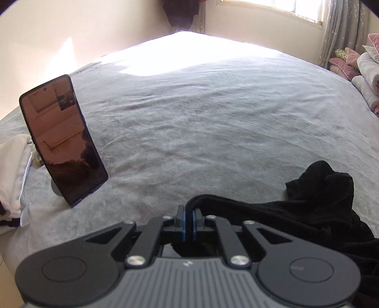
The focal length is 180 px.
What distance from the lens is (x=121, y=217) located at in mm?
195

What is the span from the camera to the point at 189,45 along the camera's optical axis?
840 mm

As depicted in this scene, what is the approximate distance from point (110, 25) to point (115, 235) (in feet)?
6.098

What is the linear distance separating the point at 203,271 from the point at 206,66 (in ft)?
2.124

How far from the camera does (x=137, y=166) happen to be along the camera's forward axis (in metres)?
0.248

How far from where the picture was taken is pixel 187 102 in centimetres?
37.0

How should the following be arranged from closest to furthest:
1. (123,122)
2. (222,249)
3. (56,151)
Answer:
(222,249)
(56,151)
(123,122)

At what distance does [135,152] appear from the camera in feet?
0.873

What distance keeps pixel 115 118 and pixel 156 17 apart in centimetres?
208.7

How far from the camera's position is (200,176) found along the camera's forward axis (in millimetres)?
235

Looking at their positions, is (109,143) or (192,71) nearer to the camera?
(109,143)

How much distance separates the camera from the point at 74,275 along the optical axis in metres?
0.045

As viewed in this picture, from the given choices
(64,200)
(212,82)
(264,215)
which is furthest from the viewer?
(212,82)

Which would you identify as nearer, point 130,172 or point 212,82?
point 130,172

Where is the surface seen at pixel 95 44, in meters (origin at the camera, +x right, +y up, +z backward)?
(-0.821, 1.085, -1.130)

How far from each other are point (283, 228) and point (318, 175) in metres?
0.089

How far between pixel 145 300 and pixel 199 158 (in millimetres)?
224

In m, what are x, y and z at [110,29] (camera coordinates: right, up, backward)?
(-0.731, 1.291, -1.157)

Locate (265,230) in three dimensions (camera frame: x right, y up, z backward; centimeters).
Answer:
(4.0, -3.3, -8.2)

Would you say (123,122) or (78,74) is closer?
(123,122)

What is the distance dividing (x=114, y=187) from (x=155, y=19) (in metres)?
2.230

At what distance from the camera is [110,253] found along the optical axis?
0.199 feet

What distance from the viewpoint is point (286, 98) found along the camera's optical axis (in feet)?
1.380
